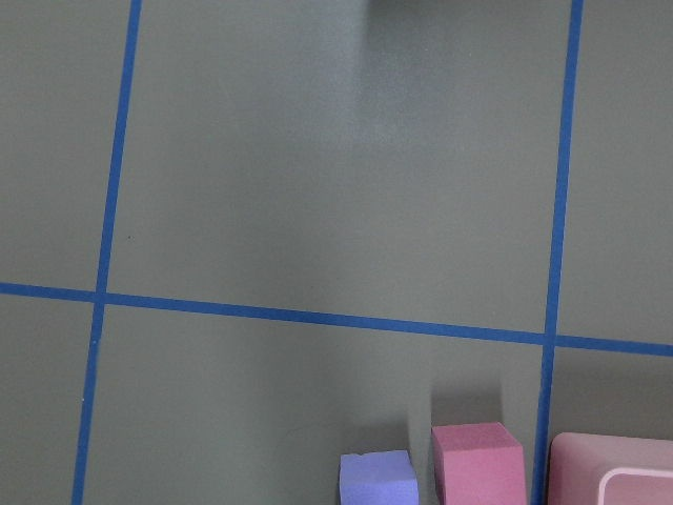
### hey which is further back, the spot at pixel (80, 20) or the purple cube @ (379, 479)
The spot at pixel (80, 20).

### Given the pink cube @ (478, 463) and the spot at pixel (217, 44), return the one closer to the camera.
The pink cube @ (478, 463).

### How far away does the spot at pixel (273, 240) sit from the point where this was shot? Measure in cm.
Approximately 43.7 cm.

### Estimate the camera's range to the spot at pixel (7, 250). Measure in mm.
Approximately 446 mm.

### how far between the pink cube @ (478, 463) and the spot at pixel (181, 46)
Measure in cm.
Approximately 43.5 cm.

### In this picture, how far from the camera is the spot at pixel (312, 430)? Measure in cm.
Approximately 42.9 cm.

